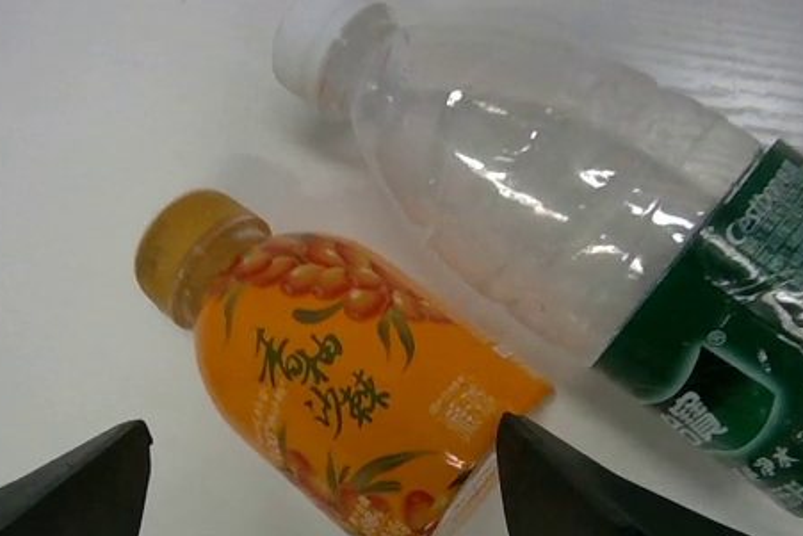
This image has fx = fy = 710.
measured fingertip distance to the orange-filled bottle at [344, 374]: 0.015m.
